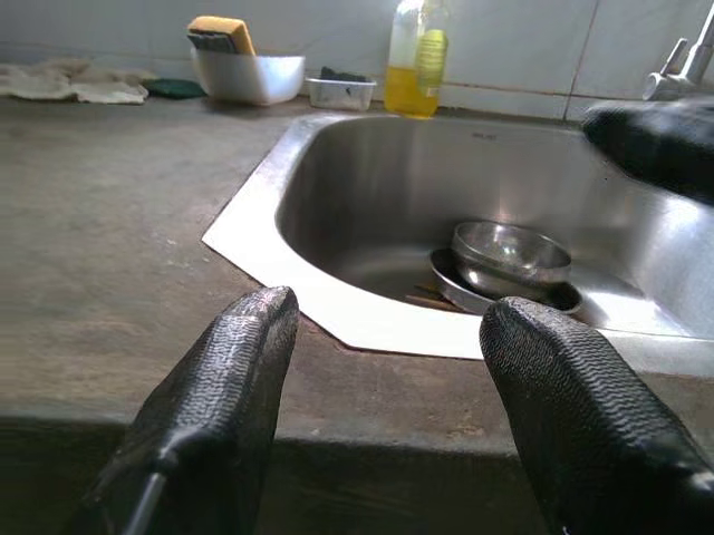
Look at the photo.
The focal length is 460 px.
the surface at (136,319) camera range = 155 millimetres.
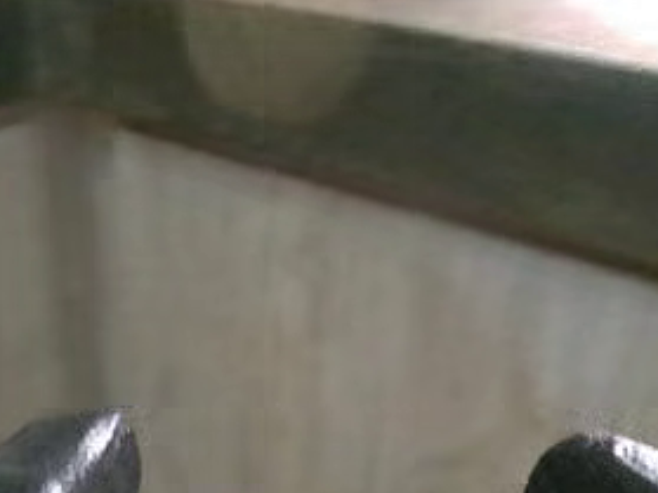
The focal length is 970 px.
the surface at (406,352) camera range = 539 millimetres.
